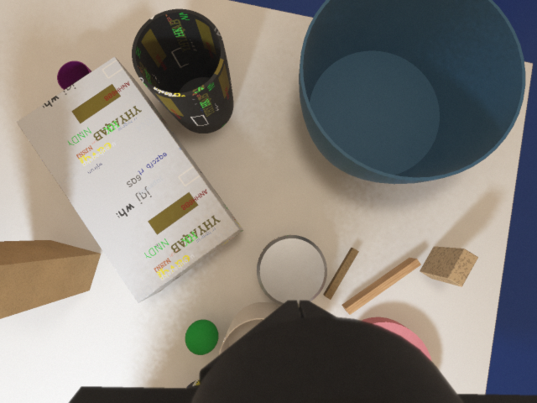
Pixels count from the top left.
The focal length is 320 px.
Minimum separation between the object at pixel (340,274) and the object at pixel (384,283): 0.7 inches
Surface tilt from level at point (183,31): 89 degrees
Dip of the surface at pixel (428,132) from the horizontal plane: 0 degrees
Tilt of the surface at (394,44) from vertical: 16 degrees
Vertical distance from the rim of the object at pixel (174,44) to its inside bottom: 4.8 inches
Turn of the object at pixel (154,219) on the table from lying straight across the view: 54 degrees
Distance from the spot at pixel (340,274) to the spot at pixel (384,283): 2.1 inches
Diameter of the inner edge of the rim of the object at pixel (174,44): 3.3 inches
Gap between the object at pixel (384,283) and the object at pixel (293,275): 1.5 inches
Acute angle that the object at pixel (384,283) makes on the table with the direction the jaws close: 35 degrees
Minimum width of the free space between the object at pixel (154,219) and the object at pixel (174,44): 0.5 inches
